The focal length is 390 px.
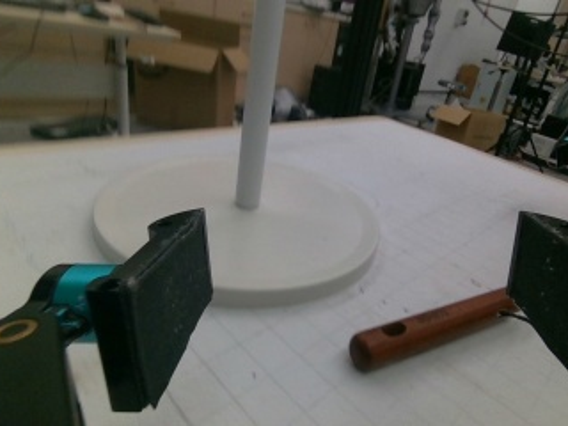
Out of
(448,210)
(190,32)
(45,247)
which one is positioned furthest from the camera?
(190,32)

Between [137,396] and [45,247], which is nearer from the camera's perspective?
[137,396]

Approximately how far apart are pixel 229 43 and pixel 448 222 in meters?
2.34

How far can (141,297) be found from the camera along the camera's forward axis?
0.225 ft

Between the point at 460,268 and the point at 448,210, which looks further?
the point at 448,210

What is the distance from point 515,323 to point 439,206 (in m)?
0.17

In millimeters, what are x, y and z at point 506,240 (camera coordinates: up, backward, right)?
(-26, -339, 208)

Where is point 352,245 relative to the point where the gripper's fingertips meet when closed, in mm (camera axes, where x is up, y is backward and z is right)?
(-16, -161, 29)

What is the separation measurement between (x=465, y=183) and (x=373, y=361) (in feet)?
1.16

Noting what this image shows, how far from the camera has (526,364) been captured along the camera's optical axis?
0.671 ft

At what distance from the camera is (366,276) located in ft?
0.86

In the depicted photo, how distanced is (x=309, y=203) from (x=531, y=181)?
0.39 m

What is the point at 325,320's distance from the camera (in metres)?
0.22

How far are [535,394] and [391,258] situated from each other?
126 mm

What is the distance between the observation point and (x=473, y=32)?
3558 mm

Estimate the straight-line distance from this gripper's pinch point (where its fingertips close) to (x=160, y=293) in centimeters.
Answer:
5.7

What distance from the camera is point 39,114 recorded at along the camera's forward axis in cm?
220.4

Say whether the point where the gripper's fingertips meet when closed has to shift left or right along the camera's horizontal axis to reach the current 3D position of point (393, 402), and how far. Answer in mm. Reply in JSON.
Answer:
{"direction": "right", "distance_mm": 30}

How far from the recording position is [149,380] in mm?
72

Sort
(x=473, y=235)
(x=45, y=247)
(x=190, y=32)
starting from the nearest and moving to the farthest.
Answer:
1. (x=45, y=247)
2. (x=473, y=235)
3. (x=190, y=32)

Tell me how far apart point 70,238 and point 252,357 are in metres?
0.15

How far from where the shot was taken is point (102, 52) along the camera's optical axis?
206.4cm

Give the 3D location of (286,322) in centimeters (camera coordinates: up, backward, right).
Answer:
(-6.0, -21.4, 0.2)

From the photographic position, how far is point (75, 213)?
0.28 m

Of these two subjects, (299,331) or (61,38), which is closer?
(299,331)

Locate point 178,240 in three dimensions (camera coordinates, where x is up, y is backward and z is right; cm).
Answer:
(-0.6, -8.4, -2.2)

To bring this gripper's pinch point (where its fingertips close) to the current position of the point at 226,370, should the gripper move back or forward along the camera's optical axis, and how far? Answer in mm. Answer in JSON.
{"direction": "forward", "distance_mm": 70}
